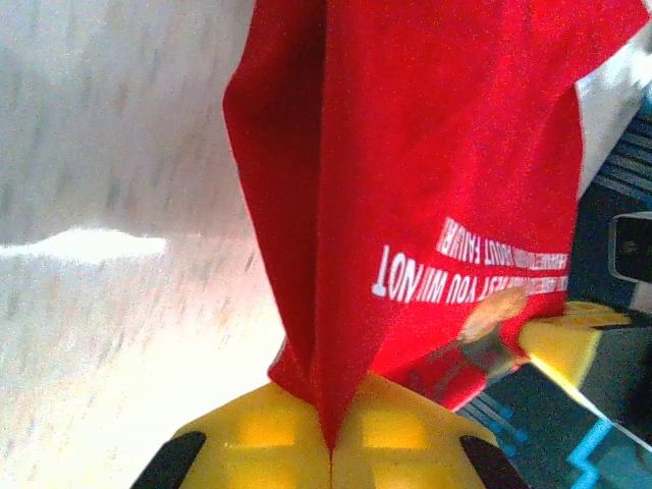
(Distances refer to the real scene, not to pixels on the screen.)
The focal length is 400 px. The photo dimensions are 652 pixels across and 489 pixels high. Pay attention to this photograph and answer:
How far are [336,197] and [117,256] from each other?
59mm

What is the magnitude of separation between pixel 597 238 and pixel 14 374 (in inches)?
29.25

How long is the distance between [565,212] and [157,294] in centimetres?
21.8

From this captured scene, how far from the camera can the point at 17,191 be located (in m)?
0.076

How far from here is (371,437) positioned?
0.069 metres

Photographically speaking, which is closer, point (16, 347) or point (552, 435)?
point (16, 347)

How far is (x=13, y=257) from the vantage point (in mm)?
82

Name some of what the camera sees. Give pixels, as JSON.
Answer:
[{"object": "red cloth", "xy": [408, 173]}]

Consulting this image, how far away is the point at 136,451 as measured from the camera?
14.5cm

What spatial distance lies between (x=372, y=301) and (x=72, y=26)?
0.247 feet

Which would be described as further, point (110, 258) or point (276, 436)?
point (110, 258)

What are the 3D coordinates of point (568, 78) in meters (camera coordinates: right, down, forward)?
(0.137, -0.093, 0.221)

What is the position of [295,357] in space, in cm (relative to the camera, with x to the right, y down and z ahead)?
(-0.6, 2.3, 8.2)

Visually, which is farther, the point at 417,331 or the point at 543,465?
the point at 543,465

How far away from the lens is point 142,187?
9.4 cm

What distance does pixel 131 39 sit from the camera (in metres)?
0.077

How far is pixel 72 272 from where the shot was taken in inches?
3.63

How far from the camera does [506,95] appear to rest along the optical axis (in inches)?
6.35
